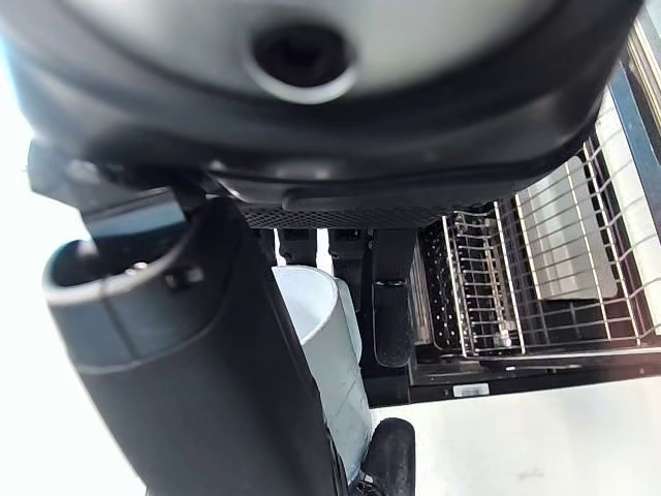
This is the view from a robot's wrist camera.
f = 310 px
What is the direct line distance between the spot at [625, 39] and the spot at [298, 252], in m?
0.124
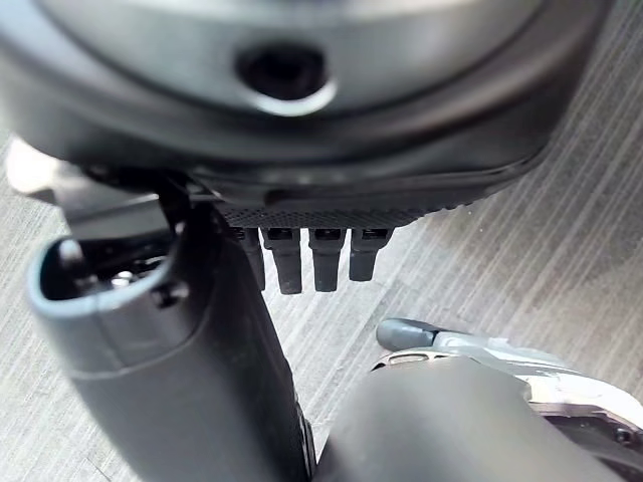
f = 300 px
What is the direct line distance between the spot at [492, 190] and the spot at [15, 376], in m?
0.950
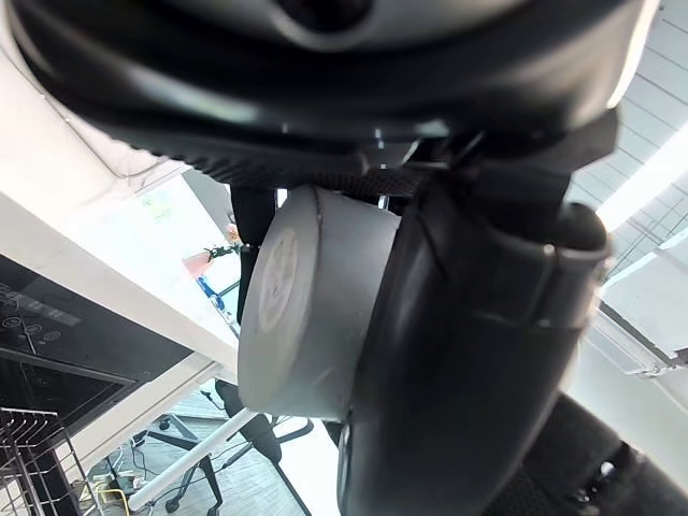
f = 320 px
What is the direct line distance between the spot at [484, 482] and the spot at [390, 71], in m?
0.071
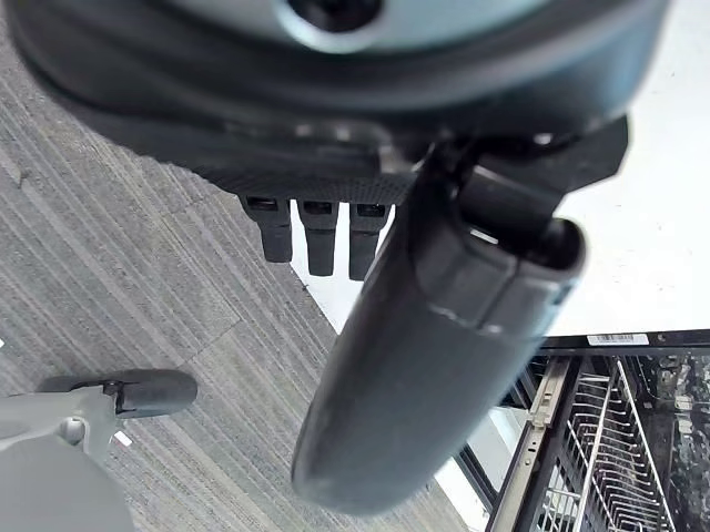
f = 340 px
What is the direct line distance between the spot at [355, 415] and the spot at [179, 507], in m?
0.692
